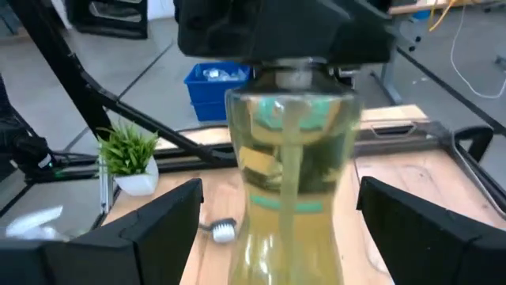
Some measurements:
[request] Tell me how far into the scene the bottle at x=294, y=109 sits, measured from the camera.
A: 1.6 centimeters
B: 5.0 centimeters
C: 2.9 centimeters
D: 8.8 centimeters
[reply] D
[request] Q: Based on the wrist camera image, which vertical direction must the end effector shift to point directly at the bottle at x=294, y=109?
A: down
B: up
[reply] B
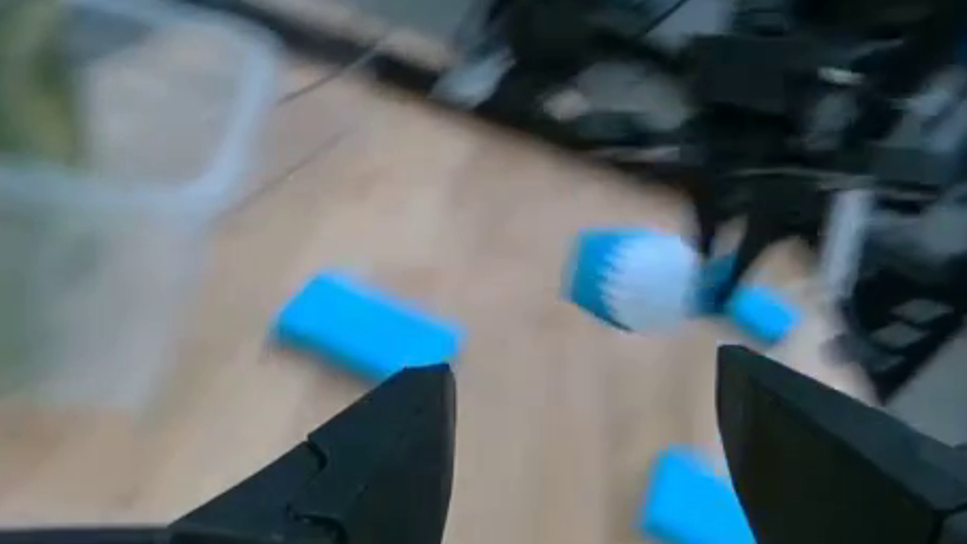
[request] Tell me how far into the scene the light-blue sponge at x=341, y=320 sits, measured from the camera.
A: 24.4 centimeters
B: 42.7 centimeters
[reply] B
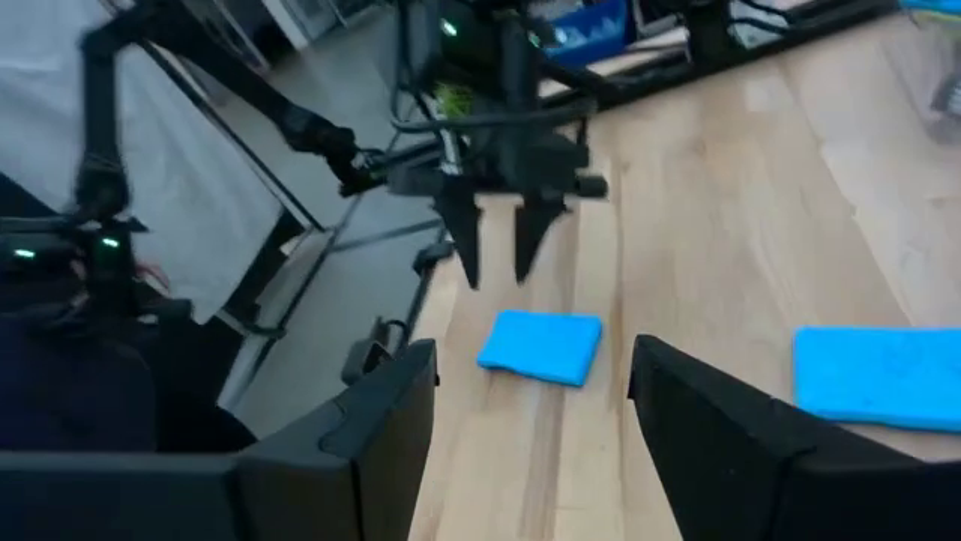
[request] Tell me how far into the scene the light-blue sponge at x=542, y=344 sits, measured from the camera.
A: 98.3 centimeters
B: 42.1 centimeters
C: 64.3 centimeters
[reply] B
